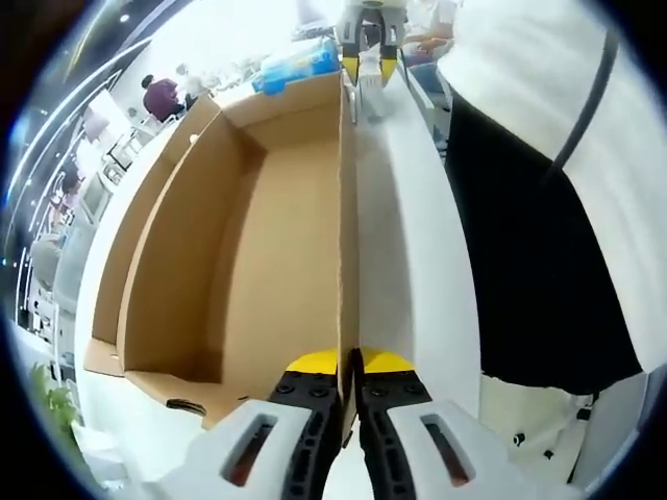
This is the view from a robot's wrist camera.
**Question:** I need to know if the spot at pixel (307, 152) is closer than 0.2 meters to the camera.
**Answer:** No

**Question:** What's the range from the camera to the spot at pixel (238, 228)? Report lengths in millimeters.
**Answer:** 217 millimeters

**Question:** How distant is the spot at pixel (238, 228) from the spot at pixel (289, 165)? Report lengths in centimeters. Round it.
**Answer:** 10 centimeters

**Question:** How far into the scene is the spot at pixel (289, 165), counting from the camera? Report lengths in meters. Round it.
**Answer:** 0.24 meters

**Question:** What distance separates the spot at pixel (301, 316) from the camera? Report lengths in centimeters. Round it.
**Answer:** 17 centimeters

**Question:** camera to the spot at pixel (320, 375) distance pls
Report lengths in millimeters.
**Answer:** 78 millimeters

